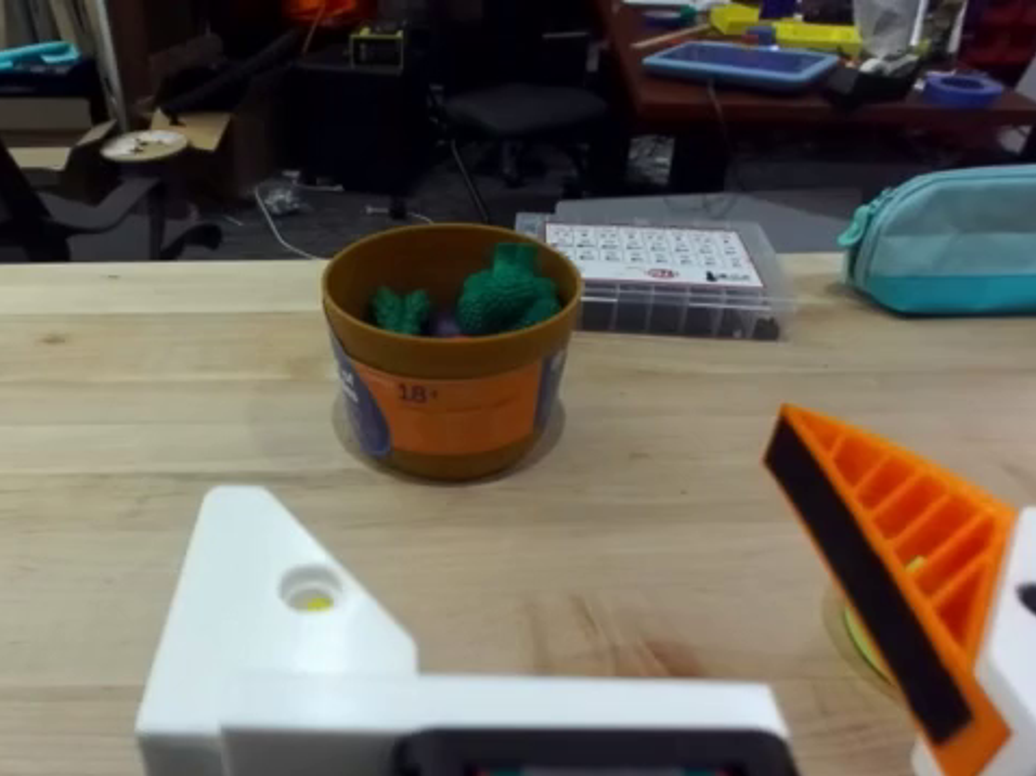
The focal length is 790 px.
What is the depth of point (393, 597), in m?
0.375
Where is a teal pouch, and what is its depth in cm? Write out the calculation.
Pixel: (978, 241)
Endpoints: (972, 170), (972, 313)
Apparent size = 313 - 170 = 143 px
Physical size ≈ 10.1 cm
Distance = focal length * physical size / apparent size = 790 * 10.1 / 143 = 55.8 cm
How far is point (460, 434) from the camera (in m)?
0.412
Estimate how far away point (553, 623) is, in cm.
36.1
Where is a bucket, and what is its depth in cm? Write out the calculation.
Pixel: (447, 397)
Endpoints: (334, 353), (564, 353)
Apparent size = 564 - 334 = 230 px
Physical size ≈ 11.8 cm
Distance = focal length * physical size / apparent size = 790 * 11.8 / 230 = 40.5 cm
